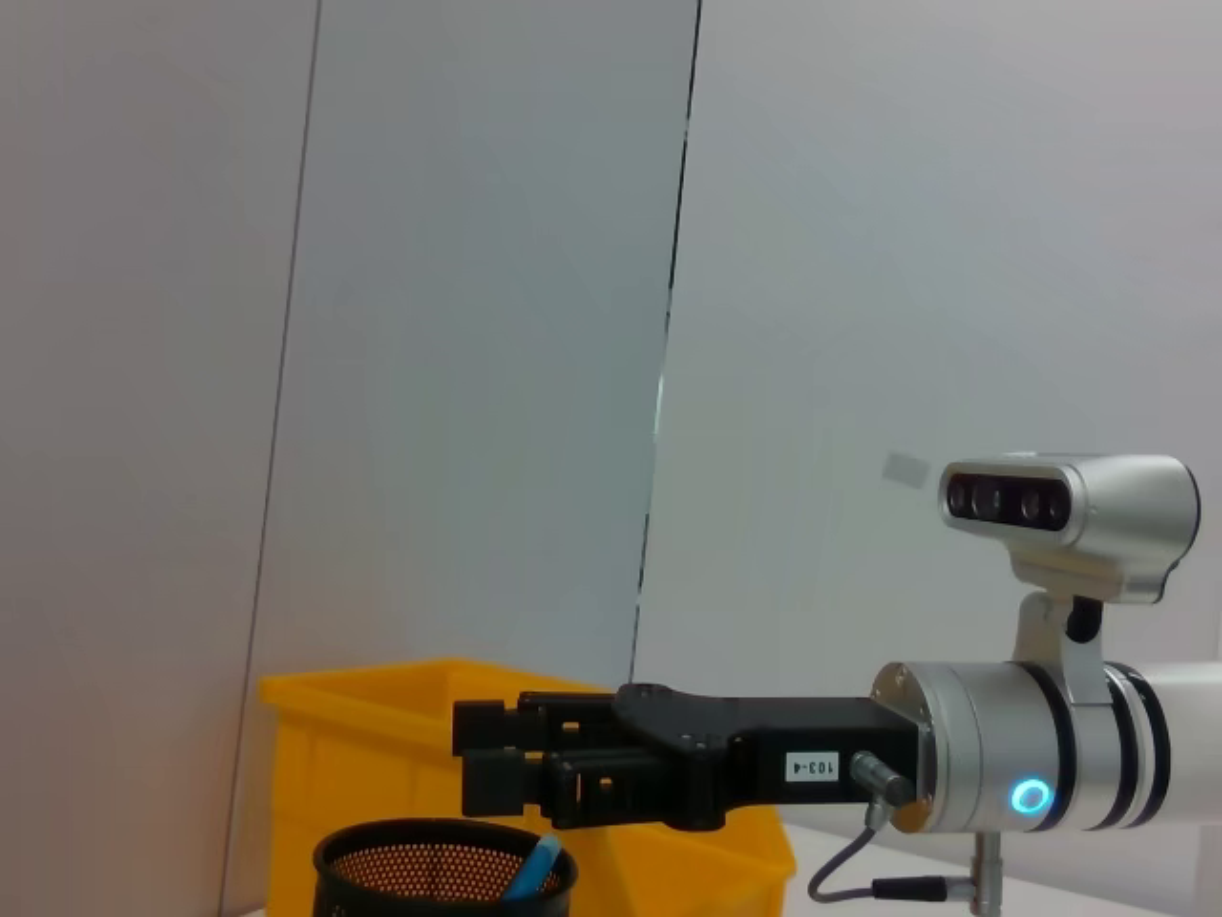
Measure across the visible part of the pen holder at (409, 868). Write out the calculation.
True span ≈ 8.0 cm
Edge pixels: (316, 868), (575, 868)
Apparent span = 575 - 316 = 259 px
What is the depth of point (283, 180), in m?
0.579
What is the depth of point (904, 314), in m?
0.860
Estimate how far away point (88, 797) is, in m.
0.504
